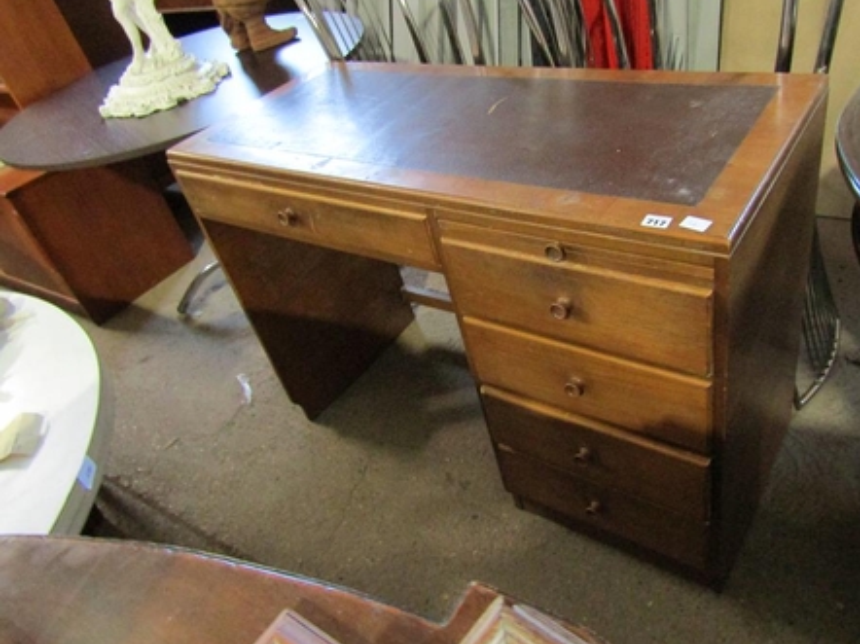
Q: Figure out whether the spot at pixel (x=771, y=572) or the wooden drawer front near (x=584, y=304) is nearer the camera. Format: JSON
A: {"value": "wooden drawer front near (x=584, y=304)"}
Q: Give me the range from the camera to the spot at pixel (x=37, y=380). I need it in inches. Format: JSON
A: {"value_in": 61}
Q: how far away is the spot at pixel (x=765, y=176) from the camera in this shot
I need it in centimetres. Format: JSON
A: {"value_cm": 115}
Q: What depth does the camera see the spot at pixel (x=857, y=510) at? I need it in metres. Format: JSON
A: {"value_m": 1.73}
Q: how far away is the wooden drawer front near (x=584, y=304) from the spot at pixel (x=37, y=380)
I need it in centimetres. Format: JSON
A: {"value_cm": 107}
